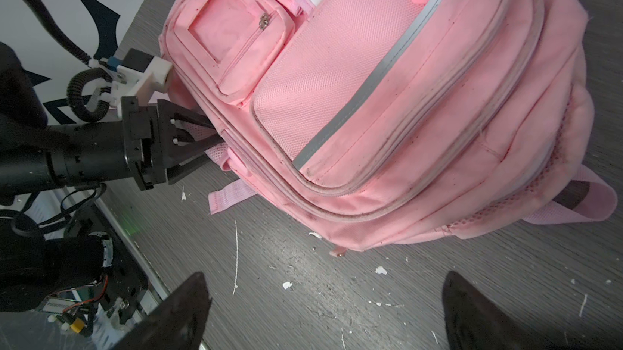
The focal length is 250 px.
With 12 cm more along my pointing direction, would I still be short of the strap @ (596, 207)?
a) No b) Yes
a) No
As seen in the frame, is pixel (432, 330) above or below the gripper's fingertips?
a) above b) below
b) below
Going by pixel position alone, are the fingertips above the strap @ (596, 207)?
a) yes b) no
b) no
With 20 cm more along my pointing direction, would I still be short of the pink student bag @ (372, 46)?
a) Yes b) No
b) No
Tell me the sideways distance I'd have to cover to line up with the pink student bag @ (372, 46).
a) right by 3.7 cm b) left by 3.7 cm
a) right by 3.7 cm
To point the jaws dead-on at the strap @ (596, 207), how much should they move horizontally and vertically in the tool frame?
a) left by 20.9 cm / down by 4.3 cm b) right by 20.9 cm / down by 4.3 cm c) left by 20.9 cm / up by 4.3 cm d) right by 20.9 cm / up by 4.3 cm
b) right by 20.9 cm / down by 4.3 cm
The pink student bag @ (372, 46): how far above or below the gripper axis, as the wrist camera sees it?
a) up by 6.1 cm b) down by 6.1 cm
a) up by 6.1 cm
